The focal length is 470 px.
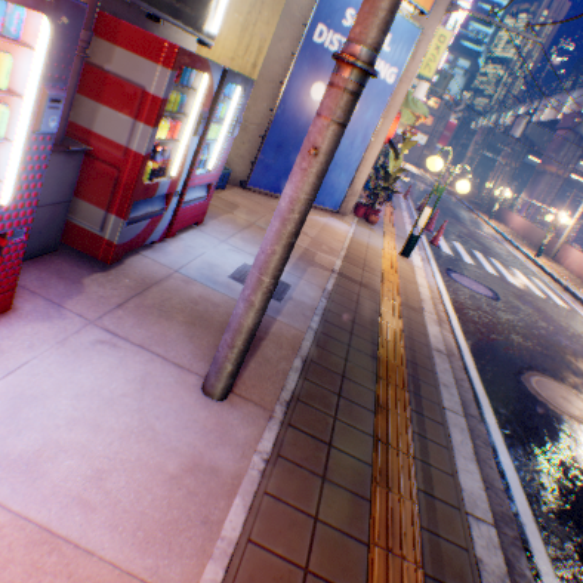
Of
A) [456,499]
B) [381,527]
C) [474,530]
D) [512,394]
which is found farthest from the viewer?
[512,394]

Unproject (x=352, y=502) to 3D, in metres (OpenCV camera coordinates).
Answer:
(0.38, 1.31, 3.08)

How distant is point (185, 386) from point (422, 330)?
13.0 feet

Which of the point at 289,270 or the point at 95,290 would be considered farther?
the point at 289,270

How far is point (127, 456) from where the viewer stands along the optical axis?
8.80ft

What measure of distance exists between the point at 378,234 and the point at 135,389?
29.4 ft

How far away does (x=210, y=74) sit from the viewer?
14.8ft

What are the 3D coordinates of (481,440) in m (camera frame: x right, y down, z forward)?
(1.91, 1.48, 4.88)

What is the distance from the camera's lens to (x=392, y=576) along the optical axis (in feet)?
8.88

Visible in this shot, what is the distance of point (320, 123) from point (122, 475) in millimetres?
2207

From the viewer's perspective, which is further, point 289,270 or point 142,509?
point 289,270

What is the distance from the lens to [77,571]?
2074mm

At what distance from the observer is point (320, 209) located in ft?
36.9

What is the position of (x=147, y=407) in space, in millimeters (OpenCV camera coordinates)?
(-914, 724, 3072)

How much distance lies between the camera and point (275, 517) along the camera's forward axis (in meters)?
2.73

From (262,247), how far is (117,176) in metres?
1.93

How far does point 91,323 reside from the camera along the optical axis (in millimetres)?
3605

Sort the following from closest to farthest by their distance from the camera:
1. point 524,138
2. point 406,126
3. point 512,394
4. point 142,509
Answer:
point 142,509 < point 512,394 < point 406,126 < point 524,138

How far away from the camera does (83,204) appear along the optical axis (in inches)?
170

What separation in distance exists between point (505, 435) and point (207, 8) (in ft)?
19.2

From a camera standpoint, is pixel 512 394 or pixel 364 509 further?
pixel 512 394

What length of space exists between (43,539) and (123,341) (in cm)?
162

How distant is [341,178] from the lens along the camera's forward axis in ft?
35.3
